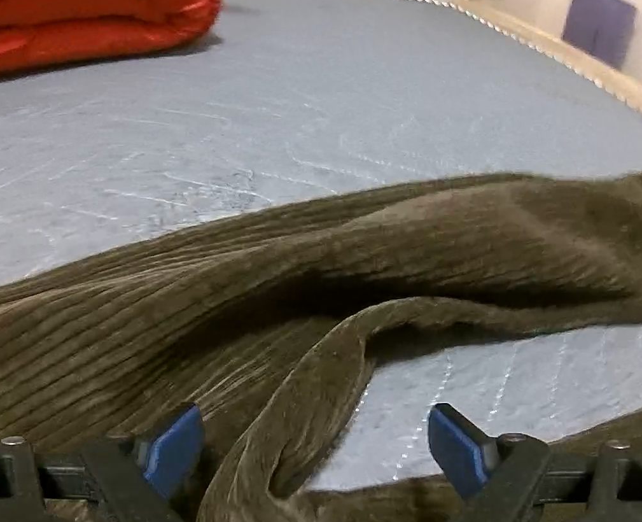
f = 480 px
Operator: is pixel (450, 158) further away than 70 cm from cam
Answer yes or no.
Robot: No
Operator: Determine whether pixel (416, 361) is positioned farther from the camera than pixel (545, 160). Answer yes or no.
Robot: No
Operator: Based on this photo, what's the distance between pixel (545, 160) and pixel (450, 158) in centimetres? Leave out the unit.
Robot: 13.9
